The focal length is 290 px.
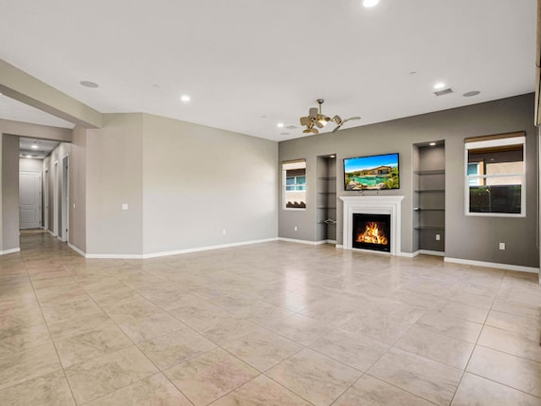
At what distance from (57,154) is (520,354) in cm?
1139

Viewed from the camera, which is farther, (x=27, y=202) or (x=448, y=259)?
(x=27, y=202)

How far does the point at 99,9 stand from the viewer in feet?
9.04

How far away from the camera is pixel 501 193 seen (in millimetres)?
5364

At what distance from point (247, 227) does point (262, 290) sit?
4286mm

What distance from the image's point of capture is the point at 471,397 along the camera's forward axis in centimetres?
186

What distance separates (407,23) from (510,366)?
3.24 m

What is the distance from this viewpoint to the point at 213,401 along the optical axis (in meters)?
1.77

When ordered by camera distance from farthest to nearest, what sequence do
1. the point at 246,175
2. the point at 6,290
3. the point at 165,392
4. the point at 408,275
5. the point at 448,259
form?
1. the point at 246,175
2. the point at 448,259
3. the point at 408,275
4. the point at 6,290
5. the point at 165,392

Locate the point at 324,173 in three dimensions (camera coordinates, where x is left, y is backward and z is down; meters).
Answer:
(-1.57, -8.47, -0.87)

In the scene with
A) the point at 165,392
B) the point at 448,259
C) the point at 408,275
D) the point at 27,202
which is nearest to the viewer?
the point at 165,392

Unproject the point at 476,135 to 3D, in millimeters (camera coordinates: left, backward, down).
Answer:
(-3920, -5596, -1293)

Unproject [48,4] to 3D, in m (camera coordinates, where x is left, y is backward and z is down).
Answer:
(2.09, -2.68, -1.87)

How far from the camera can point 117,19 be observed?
292cm

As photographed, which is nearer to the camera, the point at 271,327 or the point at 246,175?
the point at 271,327

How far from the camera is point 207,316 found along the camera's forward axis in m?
3.10

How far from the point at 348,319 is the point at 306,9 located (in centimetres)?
314

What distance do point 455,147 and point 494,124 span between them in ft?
2.28

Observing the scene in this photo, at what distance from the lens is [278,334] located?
270cm

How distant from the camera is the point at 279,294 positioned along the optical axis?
3.81 metres

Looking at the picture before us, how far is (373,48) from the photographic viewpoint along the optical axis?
11.6 ft

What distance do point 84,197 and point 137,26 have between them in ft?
14.5

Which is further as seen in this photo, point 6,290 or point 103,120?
point 103,120
